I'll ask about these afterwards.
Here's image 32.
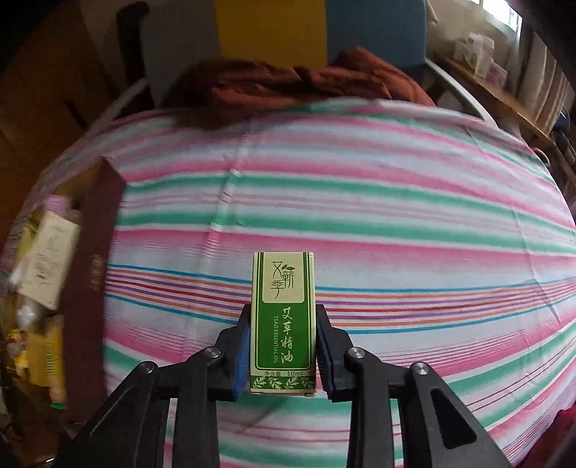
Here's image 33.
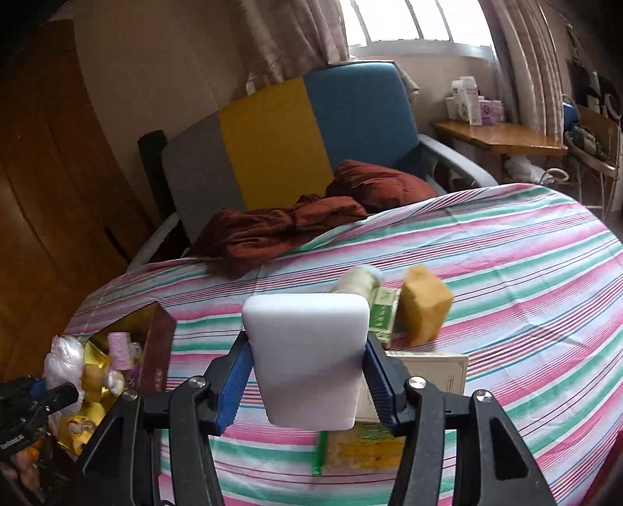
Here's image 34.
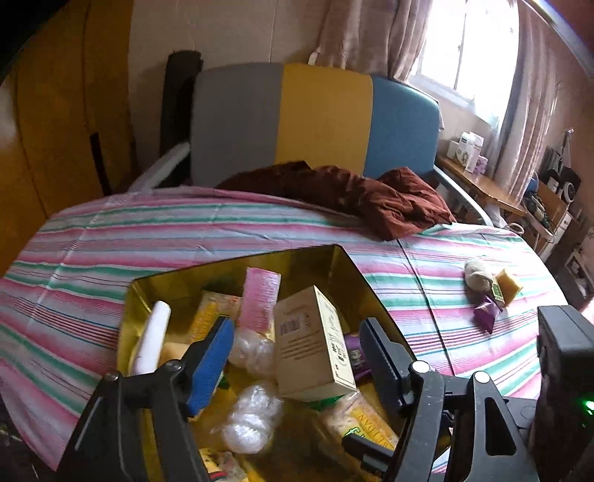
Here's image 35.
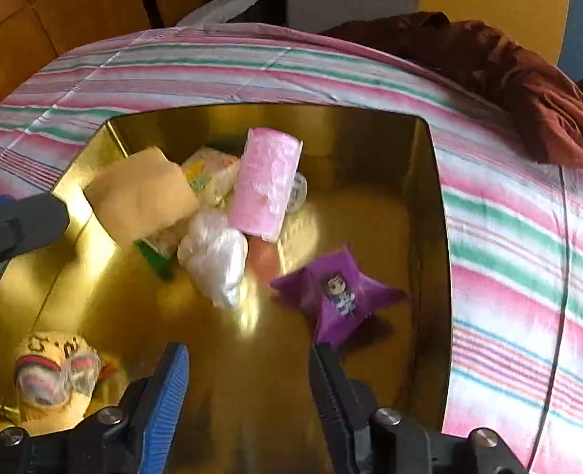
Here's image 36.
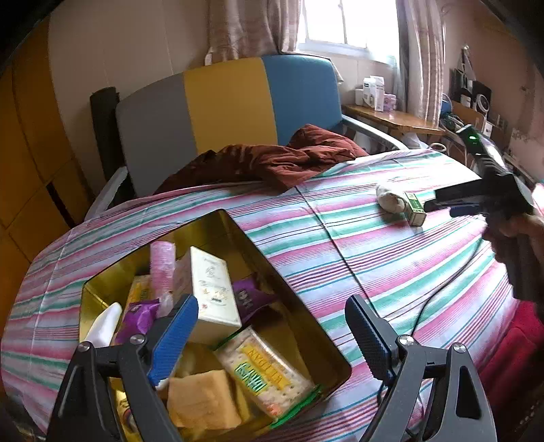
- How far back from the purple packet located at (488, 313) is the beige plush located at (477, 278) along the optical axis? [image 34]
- around 2 inches
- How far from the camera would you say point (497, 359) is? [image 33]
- around 7 inches
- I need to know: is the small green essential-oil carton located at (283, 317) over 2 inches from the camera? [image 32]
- yes
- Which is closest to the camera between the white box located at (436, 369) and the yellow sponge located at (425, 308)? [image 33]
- the white box
